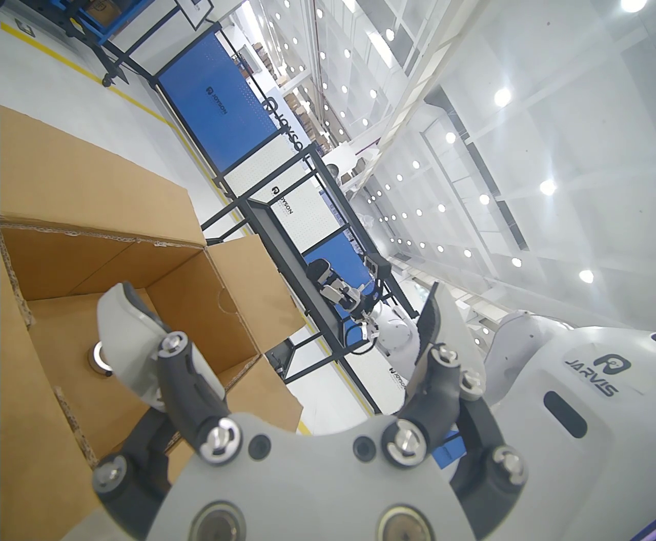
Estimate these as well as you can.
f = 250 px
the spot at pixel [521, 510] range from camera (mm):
252
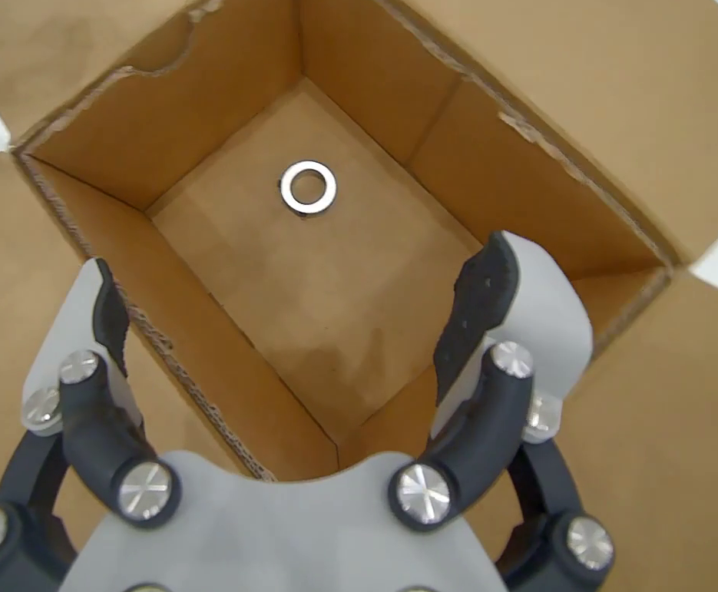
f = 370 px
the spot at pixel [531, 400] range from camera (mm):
79
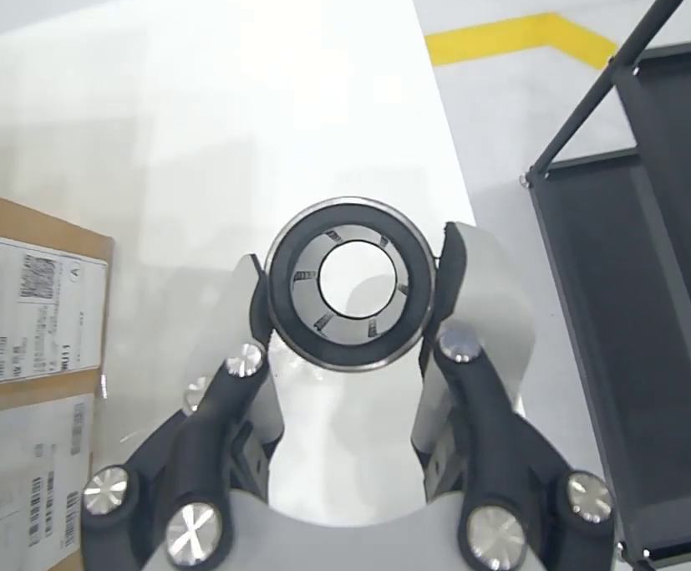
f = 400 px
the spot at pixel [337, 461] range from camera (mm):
265
